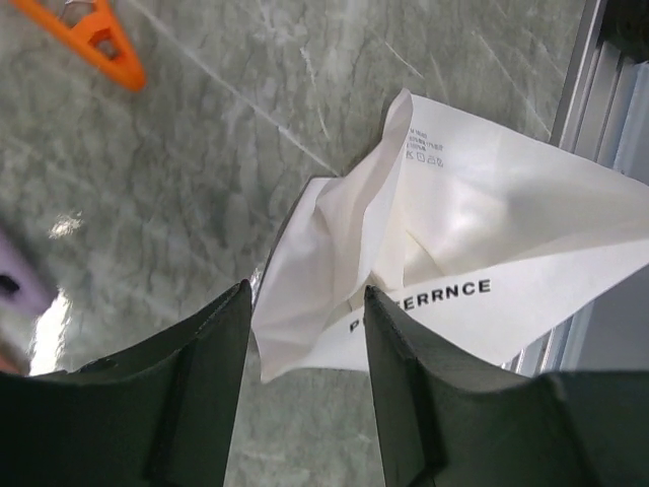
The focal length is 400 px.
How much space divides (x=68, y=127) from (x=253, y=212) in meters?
0.09

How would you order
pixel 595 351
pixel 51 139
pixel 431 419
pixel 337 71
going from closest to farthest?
pixel 431 419 → pixel 51 139 → pixel 337 71 → pixel 595 351

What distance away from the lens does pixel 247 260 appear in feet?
0.66

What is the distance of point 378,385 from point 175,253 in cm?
11.8

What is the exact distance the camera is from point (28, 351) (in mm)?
166

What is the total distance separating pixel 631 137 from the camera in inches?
12.56

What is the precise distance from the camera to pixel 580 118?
0.29 metres

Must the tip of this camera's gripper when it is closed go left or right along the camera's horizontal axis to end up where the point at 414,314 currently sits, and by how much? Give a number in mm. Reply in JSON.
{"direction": "right", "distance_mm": 55}

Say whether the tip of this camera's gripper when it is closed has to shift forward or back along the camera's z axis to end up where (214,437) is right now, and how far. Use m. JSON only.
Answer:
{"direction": "back", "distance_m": 0.048}

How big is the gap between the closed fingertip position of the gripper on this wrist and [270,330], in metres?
0.06

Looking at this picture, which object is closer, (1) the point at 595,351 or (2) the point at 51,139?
(2) the point at 51,139

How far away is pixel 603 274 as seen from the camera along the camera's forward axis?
201mm

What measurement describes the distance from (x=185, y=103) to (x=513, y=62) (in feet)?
0.69

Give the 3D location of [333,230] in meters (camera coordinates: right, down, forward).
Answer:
(0.005, -0.008, 0.201)

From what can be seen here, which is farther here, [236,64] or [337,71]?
[337,71]

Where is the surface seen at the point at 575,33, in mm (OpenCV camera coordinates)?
(178, -150, 277)

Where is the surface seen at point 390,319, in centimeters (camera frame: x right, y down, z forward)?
(1.8, 2.0, 10.7)

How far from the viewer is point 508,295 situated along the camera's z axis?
0.21 meters

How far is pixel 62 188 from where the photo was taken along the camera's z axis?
16.3cm

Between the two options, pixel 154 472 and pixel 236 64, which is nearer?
pixel 154 472

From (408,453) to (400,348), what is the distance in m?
0.02

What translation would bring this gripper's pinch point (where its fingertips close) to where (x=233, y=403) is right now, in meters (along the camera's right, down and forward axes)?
(-0.022, 0.031, -0.027)

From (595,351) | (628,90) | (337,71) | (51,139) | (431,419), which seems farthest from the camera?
(595,351)

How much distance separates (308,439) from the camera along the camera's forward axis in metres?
0.23

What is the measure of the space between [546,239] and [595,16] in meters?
0.19

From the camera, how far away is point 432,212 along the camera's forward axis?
22.0 centimetres

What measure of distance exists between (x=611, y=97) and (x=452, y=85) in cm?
16.1
